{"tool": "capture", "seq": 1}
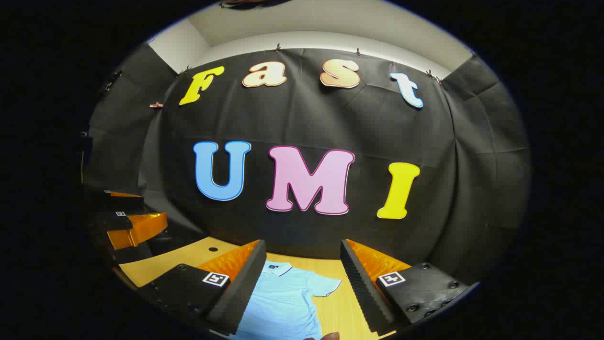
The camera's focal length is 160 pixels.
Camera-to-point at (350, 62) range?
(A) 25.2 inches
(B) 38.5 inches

(A)

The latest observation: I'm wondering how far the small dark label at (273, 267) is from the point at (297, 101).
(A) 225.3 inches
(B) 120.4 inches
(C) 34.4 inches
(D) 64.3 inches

(C)

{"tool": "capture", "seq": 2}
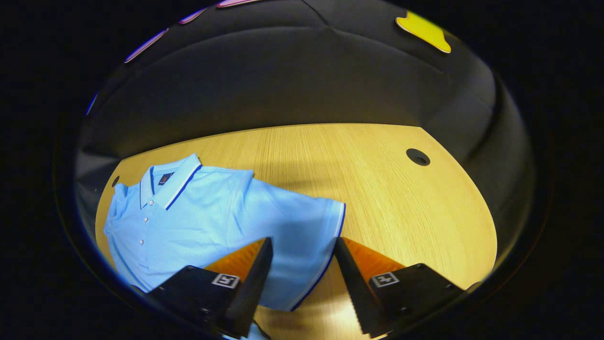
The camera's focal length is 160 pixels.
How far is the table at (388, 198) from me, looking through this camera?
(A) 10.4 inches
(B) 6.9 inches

(B)

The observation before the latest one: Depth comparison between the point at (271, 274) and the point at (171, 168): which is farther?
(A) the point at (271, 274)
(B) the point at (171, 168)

(B)

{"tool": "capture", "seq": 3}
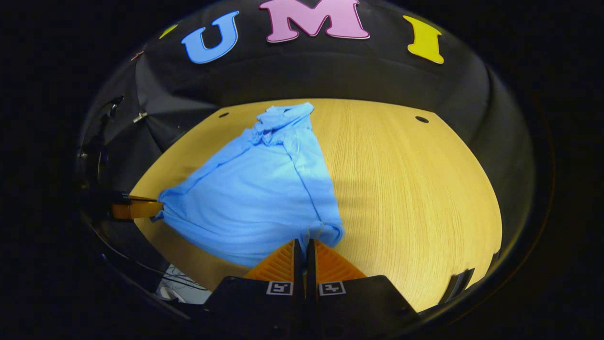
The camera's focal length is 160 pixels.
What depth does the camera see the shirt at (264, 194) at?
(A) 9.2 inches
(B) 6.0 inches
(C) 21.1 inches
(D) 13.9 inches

(A)

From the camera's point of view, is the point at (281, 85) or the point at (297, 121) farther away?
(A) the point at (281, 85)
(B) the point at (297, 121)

(A)

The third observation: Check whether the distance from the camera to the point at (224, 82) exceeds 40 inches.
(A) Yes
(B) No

(B)

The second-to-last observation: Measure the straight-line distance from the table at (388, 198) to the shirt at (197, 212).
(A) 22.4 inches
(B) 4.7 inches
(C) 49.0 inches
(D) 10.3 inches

(D)

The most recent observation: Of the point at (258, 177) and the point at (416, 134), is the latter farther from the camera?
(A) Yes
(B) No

(A)

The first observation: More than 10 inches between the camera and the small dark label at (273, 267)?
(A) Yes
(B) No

(A)

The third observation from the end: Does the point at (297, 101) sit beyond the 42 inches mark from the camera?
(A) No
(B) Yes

(A)

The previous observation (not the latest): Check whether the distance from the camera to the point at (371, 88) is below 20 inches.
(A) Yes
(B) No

(A)

